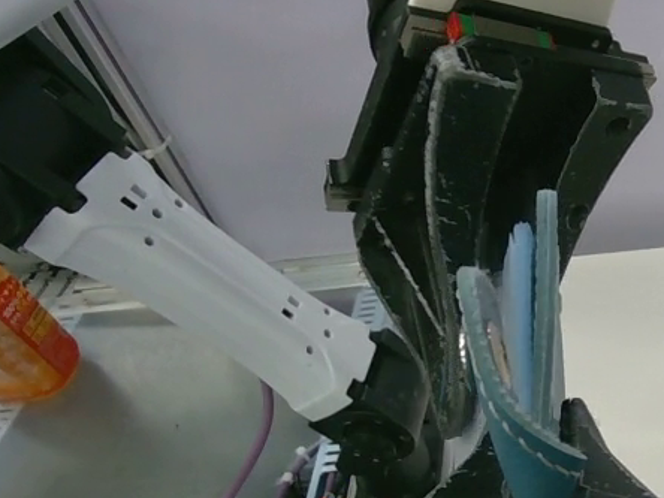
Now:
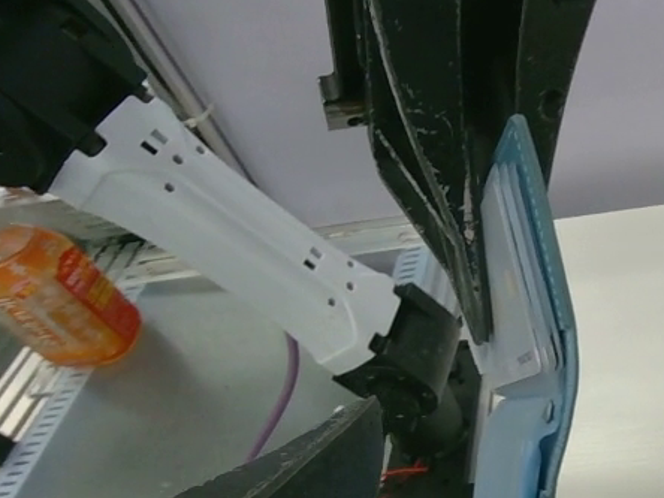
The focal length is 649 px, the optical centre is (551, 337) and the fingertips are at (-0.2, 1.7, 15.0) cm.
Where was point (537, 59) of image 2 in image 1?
[577, 175]
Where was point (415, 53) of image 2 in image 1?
[457, 149]
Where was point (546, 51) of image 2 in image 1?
[586, 171]
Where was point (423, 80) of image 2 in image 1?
[457, 173]
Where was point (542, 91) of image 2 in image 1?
[572, 204]
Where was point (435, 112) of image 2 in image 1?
[460, 205]
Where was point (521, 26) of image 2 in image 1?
[572, 147]
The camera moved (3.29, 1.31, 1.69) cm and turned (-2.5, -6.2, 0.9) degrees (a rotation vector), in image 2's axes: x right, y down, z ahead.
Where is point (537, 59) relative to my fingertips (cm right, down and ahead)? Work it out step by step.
Same point in image 1: (577, 175)
Lens distortion: small
With the camera's turn undone = (577, 175) rotated by (2.5, 6.2, -0.9) degrees = (646, 142)
Disparity in x = 646 - 537 = 109 px
Pixels from centre = 646 - 551 = 95 px
Depth = (focal length × move right - pixels from centre × move ahead) / disparity = (649 × 3.29 - 95 × 1.69) / 109 = (2135.21 - 160.55) / 109 = 1974.66 / 109 = 18.1 cm
Right of the camera = (x - centre x) × depth / focal length = (537 - 551) × 18.1 / 649 = -0.4 cm
Down from the camera = (y - centre y) × depth / focal length = (59 - 337) × 18.1 / 649 = -7.8 cm
From the fingertips = (right, down, depth) - fingertips = (-0.4, -7.8, 18.1) - (-0.2, 1.7, 15.0) = (-0.2, -9.5, 3.1) cm
Between the fingers? no
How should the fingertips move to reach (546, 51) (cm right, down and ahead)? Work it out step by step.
Same point in image 1: (586, 171)
Lens distortion: small
With the camera's turn undone = (586, 171) rotated by (2.5, 6.2, -0.9) degrees = (655, 137)
Disparity in x = 655 - 546 = 109 px
Pixels from centre = 655 - 551 = 104 px
Depth = (focal length × move right - pixels from centre × move ahead) / disparity = (649 × 3.29 - 104 × 1.69) / 109 = (2135.21 - 175.76) / 109 = 1959.45 / 109 = 18.0 cm
Right of the camera = (x - centre x) × depth / focal length = (546 - 551) × 18.0 / 649 = -0.1 cm
Down from the camera = (y - centre y) × depth / focal length = (51 - 337) × 18.0 / 649 = -7.9 cm
From the fingertips = (right, down, depth) - fingertips = (-0.1, -7.9, 18.0) - (-0.2, 1.7, 15.0) = (0.1, -9.6, 3.0) cm
Between the fingers? no
